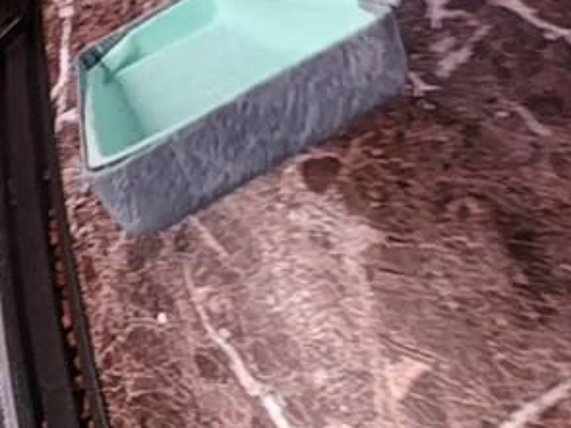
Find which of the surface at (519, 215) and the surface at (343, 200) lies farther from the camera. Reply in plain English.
Comparing the surface at (519, 215) with the surface at (343, 200), the object at greater depth is the surface at (343, 200).
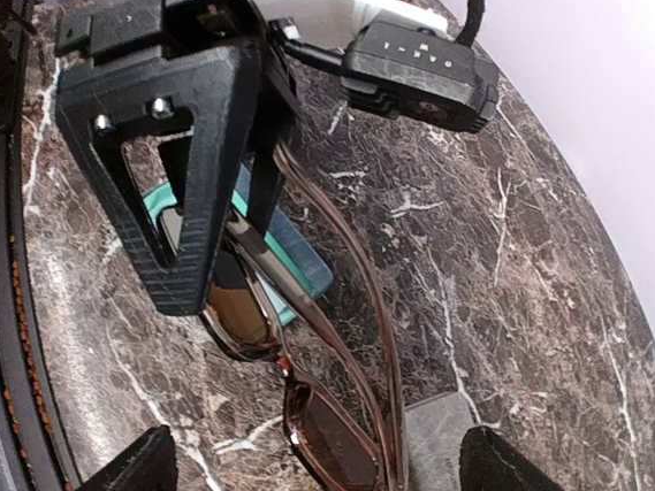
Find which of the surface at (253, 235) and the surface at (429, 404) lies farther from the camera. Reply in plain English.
Comparing the surface at (253, 235) with the surface at (429, 404), the object at greater depth is the surface at (429, 404).
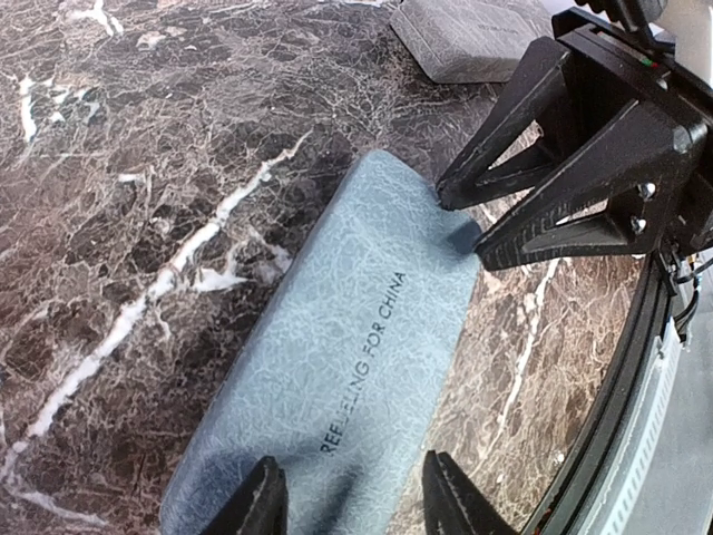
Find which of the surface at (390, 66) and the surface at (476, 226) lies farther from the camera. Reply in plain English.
Comparing the surface at (390, 66) with the surface at (476, 226), the object at greater depth is the surface at (390, 66).
